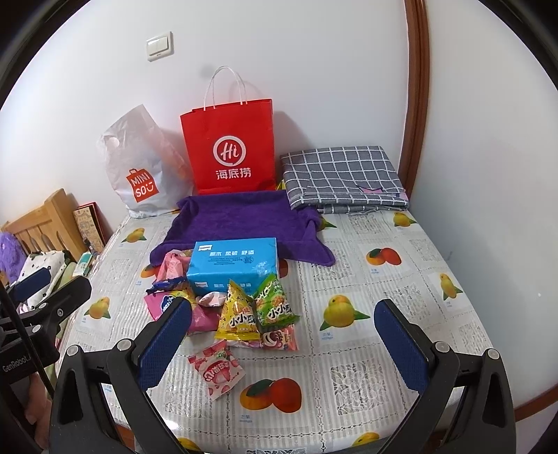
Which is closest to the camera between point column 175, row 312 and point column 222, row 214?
Point column 175, row 312
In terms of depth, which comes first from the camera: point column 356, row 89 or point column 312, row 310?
Point column 312, row 310
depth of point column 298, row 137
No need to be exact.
~62 centimetres
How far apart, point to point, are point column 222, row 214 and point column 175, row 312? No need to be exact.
~48 centimetres
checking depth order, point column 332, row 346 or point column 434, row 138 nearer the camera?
Point column 332, row 346
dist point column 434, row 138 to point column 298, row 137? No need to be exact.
~45 centimetres
